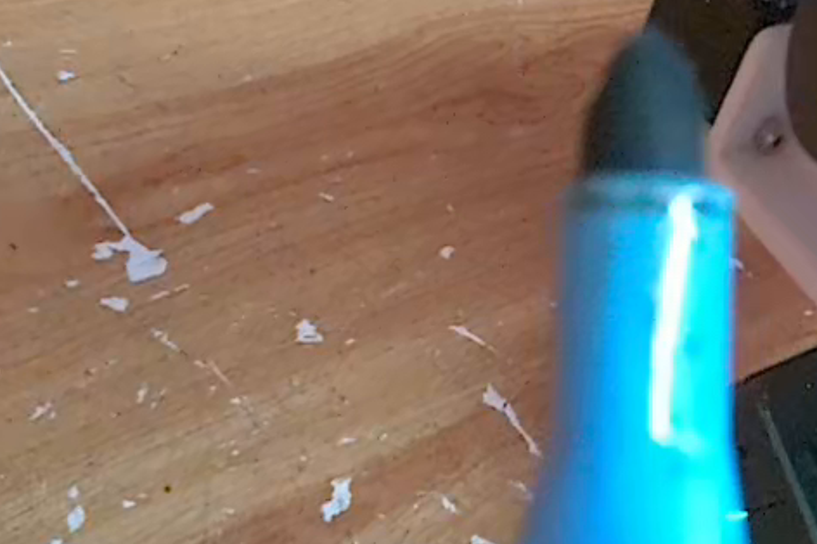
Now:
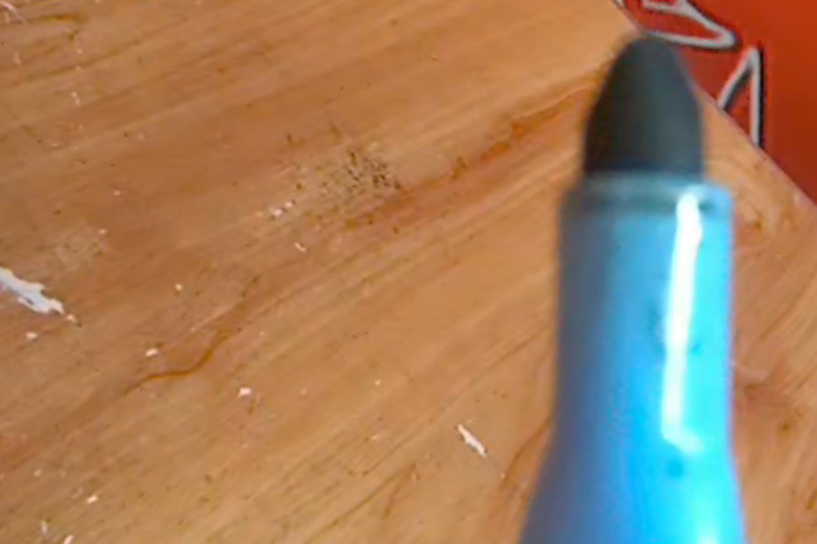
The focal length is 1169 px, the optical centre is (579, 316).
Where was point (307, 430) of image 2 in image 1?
out of view
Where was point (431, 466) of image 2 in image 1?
out of view
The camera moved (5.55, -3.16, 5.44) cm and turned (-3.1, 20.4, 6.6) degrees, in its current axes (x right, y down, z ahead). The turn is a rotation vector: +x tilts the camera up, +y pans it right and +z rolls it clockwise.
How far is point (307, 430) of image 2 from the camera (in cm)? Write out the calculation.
Same point in image 1: out of view, so can't triangulate
Depth by eye ≈ 33.9 cm
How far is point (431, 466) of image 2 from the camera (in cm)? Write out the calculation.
Same point in image 1: out of view, so can't triangulate
Depth by eye ≈ 35.7 cm
